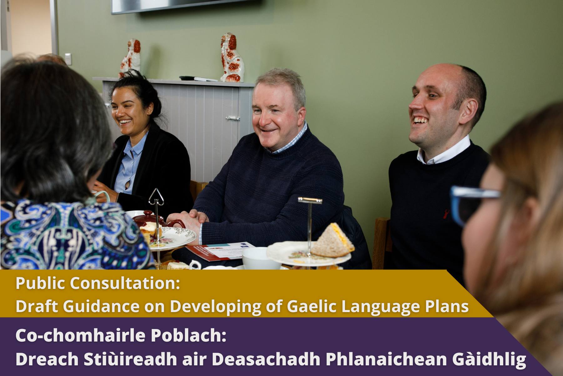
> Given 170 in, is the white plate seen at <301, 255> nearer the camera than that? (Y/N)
Y
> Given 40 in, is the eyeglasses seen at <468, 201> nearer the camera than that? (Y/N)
N
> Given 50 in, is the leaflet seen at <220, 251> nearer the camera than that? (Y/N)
N
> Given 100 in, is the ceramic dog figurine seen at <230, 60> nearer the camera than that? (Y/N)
N
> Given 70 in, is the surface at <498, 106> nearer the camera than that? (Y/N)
N
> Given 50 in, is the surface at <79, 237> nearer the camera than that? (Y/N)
N
